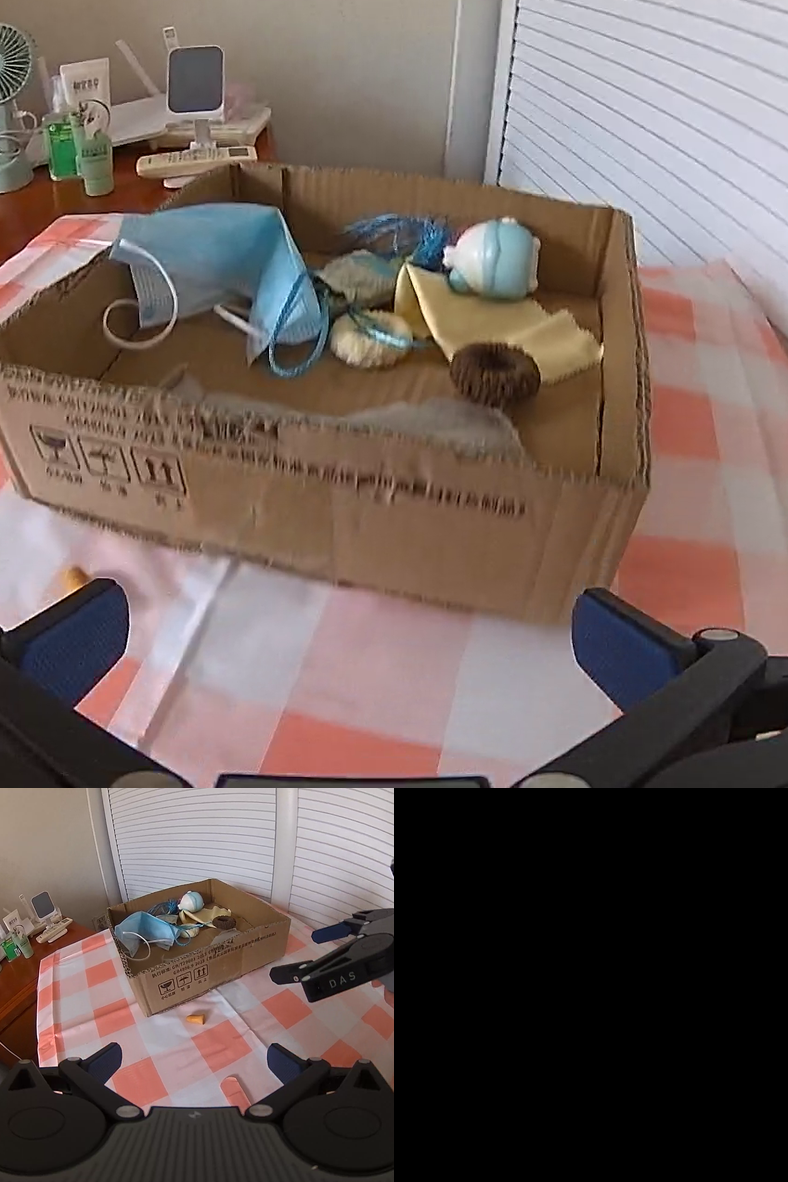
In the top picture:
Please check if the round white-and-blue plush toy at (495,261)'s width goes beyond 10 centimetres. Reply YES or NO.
NO
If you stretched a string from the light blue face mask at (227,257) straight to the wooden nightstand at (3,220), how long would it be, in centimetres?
46.8 centimetres
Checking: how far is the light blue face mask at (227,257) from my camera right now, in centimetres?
35.7 centimetres
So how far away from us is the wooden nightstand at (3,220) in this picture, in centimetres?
67.0 centimetres
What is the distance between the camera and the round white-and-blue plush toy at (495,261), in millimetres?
370 millimetres
